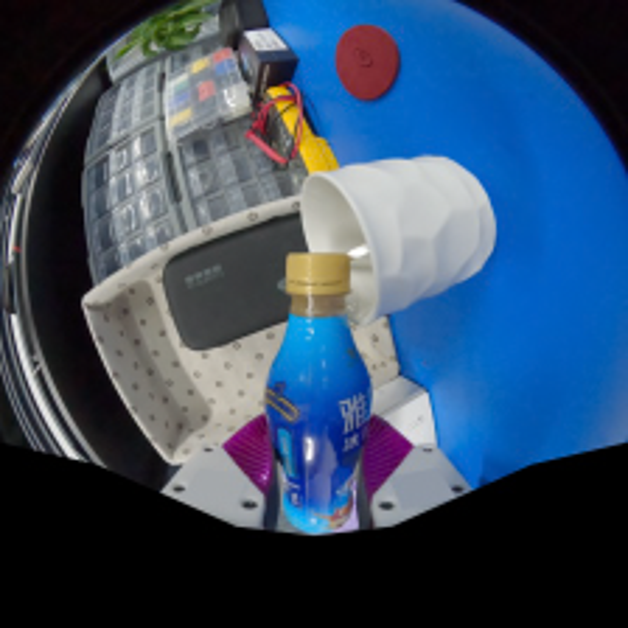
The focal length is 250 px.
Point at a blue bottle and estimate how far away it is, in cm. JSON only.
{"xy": [318, 393], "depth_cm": 8.8}
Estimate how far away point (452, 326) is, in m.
0.187
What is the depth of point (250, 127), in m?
0.283
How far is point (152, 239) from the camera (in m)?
0.285
